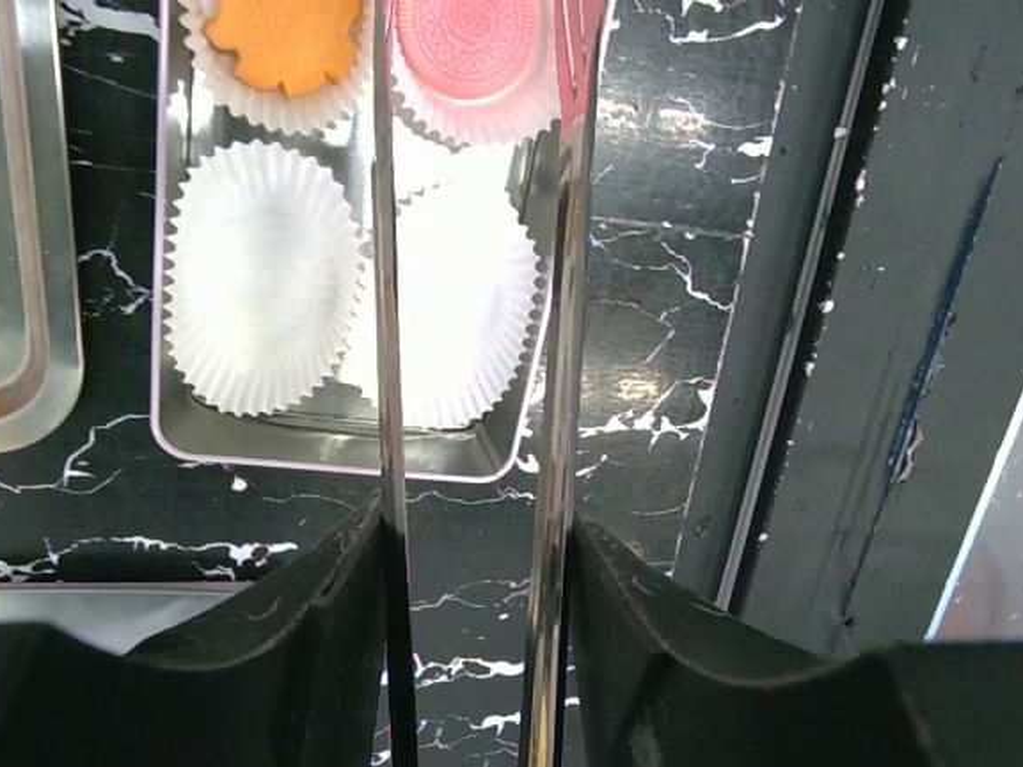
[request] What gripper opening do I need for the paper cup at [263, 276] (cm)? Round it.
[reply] Around 6 cm, I'd say.
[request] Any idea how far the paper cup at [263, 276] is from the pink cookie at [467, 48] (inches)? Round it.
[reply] Close to 4 in.
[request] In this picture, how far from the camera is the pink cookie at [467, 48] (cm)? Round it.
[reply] The depth is 22 cm.
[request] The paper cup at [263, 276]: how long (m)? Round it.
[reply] About 0.08 m, I think.
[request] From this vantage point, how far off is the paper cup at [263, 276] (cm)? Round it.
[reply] I'd say 21 cm.
